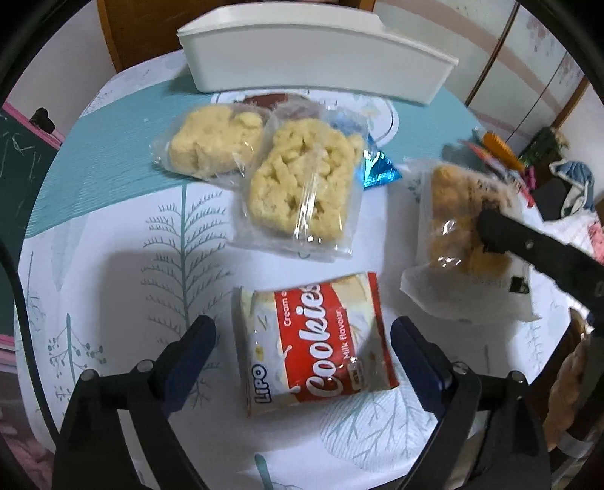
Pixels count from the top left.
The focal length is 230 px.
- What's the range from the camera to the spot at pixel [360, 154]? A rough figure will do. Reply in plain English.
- About 5 inches from the camera.
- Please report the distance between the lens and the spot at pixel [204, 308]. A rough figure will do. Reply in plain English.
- Looks like 5 inches.
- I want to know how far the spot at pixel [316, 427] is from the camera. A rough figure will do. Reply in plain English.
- The spot at pixel [316, 427] sits about 4 inches away.
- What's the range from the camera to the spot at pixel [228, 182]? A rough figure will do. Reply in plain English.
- 6 inches.
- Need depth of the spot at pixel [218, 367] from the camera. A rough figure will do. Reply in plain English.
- It's 4 inches away.
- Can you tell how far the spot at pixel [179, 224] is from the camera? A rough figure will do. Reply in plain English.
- 6 inches or so.
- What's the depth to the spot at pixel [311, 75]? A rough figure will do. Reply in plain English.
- The spot at pixel [311, 75] sits about 8 inches away.
